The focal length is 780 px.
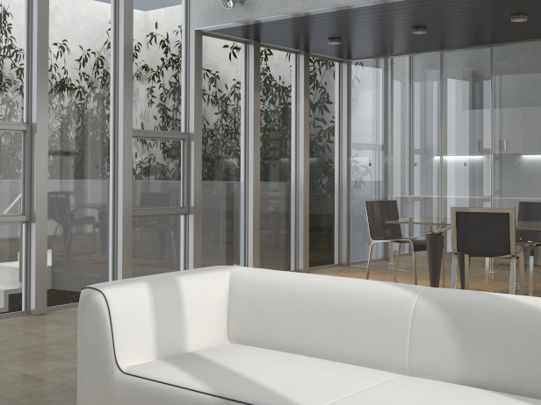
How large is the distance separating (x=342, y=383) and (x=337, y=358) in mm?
414

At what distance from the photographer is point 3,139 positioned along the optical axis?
6.53 m

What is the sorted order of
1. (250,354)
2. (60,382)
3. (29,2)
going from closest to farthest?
(250,354), (60,382), (29,2)

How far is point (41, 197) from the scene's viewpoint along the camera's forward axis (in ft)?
22.0

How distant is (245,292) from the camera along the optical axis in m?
3.82

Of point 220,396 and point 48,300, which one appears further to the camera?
point 48,300

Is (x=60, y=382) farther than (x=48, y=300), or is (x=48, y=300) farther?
(x=48, y=300)

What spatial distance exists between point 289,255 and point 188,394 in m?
6.40

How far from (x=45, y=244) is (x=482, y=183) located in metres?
4.89

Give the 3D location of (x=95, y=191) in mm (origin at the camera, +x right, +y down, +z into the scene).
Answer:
(-1610, -104, 7245)

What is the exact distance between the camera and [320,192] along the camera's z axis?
988cm

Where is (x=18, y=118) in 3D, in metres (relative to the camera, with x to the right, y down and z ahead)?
(-2.12, -0.71, 6.62)

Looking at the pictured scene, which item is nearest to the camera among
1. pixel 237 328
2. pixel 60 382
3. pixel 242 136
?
pixel 237 328

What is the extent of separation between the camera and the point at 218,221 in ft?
27.8

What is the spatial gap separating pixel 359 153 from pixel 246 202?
1.98m

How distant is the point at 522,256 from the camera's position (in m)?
7.01

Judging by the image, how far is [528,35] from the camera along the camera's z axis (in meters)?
8.14

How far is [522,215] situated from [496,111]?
1372 millimetres

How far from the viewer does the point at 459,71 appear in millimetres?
9046

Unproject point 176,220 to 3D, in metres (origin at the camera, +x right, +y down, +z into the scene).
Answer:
(-0.95, 0.18, 8.03)

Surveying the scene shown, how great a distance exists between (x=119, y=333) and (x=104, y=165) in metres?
4.14

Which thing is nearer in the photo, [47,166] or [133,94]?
[47,166]

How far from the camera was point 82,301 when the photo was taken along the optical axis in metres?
3.48
